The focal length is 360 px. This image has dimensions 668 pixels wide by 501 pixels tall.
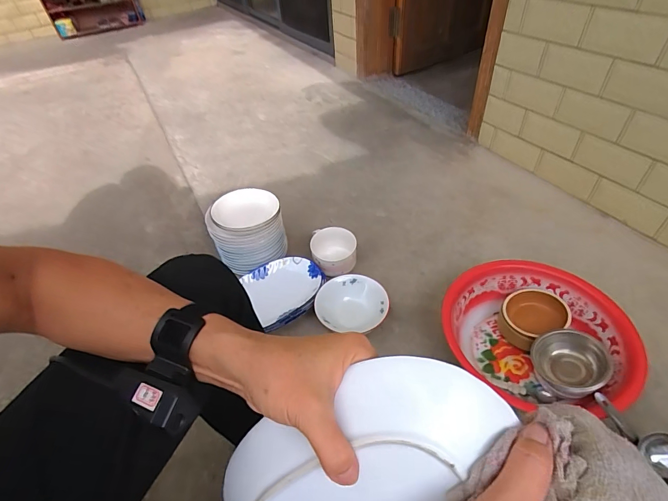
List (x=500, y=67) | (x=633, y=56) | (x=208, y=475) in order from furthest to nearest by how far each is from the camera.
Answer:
(x=500, y=67), (x=633, y=56), (x=208, y=475)

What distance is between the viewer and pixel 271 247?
98.6cm

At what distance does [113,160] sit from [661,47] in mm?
2051

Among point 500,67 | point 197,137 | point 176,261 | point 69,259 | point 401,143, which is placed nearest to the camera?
point 69,259

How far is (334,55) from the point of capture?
224.3 cm

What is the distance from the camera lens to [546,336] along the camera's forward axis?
0.768 metres

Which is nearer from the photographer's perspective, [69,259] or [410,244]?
[69,259]

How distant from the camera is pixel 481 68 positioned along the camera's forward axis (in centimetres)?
150.1

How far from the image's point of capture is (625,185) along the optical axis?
107.1 cm

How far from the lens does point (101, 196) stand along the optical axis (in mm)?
1559

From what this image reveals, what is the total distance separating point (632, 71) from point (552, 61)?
251 millimetres

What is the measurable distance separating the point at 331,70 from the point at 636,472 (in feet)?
8.100

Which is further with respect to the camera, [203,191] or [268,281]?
[203,191]

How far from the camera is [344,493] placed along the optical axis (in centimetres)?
26.3

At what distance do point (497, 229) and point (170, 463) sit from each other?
42.34 inches

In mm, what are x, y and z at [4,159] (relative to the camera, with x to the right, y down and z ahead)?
(-1625, -449, 1780)

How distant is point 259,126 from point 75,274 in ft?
4.878

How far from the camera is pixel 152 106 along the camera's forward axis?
206.8 cm

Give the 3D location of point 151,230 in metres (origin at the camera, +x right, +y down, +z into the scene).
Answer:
(-0.696, -0.077, 1.374)

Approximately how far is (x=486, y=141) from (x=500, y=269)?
2.589 ft

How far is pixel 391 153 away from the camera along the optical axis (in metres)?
1.513

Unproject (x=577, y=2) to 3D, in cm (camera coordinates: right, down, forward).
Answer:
(69.0, -70.5, 102.3)

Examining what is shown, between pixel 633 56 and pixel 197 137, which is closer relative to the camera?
pixel 633 56
